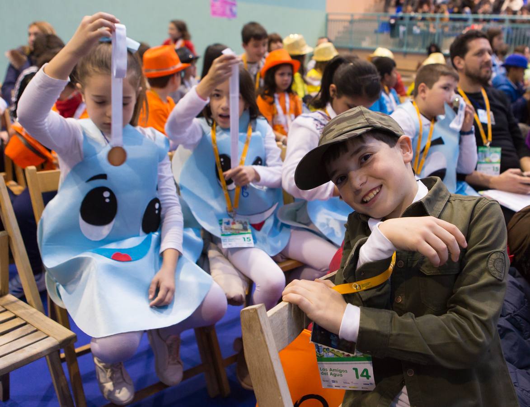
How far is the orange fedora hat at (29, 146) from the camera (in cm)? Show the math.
Endpoints: (11, 127), (57, 166)
Actual size ≈ 31.5 cm
Size in pixels = √((57 − 11)² + (166 − 127)²) = 60 px
Focal length ≈ 490 px
Depth = focal length × actual size / size in pixels = 490 × 31.5 / 60 = 257.2 cm
